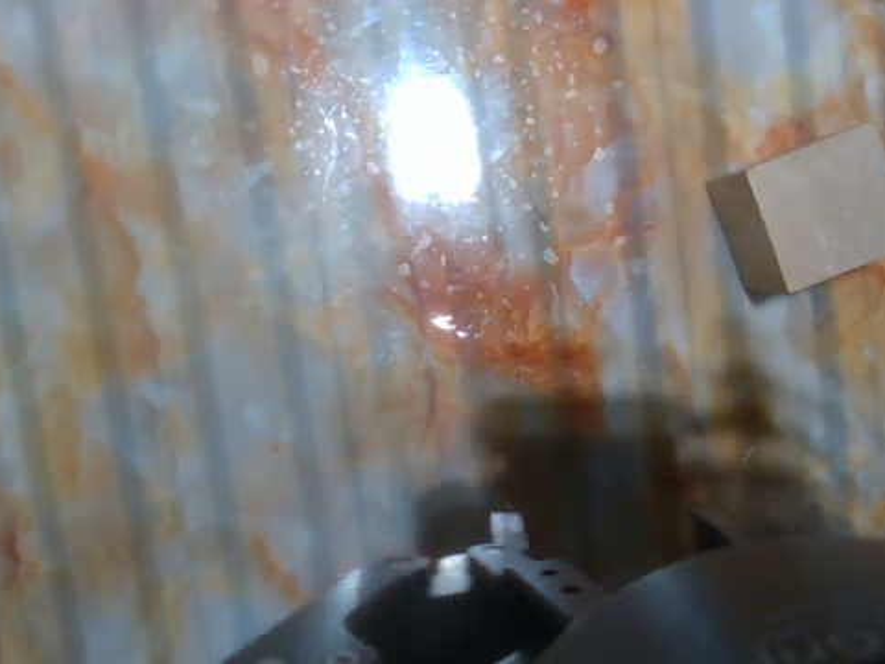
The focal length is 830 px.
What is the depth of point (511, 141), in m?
0.416
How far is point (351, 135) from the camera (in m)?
0.415
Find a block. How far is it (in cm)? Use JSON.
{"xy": [810, 211], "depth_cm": 36.2}
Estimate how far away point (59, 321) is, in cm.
42.2
